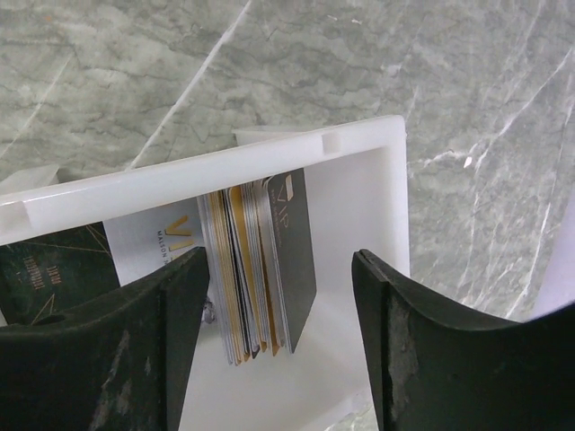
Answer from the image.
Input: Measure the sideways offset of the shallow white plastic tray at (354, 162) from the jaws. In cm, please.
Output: right 2.9 cm
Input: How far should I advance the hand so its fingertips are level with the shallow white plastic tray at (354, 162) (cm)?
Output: 3.4 cm
